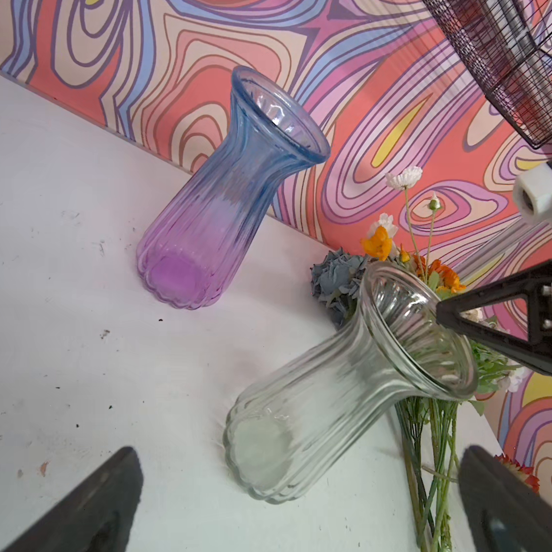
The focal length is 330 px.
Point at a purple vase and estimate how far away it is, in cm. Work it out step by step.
Location: (196, 240)
Opposite edges: (175, 306), (290, 96)
Size in the image = √((290 - 175)² + (306 - 96)²) = 239 px
Actual size ≈ 23.3 cm
Depth = focal length × actual size / size in the image = 330 × 23.3 / 239 = 32.2 cm
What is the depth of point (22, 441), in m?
0.225
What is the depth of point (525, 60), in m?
0.516
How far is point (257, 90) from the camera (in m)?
0.295
